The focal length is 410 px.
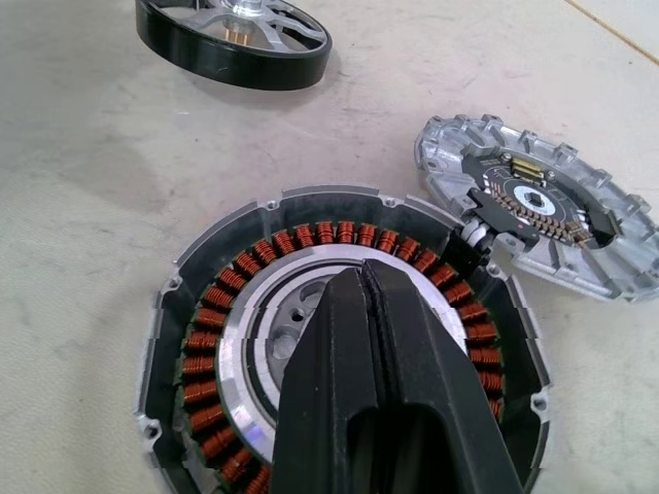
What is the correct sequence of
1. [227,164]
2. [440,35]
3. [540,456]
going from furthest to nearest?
[440,35] → [227,164] → [540,456]

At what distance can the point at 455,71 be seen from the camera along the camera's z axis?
8.39 inches

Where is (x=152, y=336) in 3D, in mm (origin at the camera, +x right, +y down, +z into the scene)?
(-42, 22, 99)

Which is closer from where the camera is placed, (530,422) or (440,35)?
(530,422)

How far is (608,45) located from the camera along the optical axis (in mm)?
239

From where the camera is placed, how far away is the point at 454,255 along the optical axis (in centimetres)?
11.8

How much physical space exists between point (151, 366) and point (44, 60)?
171 millimetres

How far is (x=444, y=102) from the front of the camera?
19.6 centimetres

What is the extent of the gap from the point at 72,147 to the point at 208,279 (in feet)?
0.308

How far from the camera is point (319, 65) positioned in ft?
0.613

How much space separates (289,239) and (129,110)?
0.355ft

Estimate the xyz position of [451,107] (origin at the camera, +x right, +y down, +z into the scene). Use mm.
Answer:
(60, -66, 194)

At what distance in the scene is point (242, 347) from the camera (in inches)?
3.90

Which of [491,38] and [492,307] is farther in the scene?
[491,38]

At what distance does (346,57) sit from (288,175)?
0.095 m

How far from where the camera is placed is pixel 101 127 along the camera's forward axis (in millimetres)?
166

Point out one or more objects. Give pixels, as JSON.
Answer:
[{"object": "black spoked rotor", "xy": [232, 36]}]

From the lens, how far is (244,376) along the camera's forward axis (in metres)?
0.095
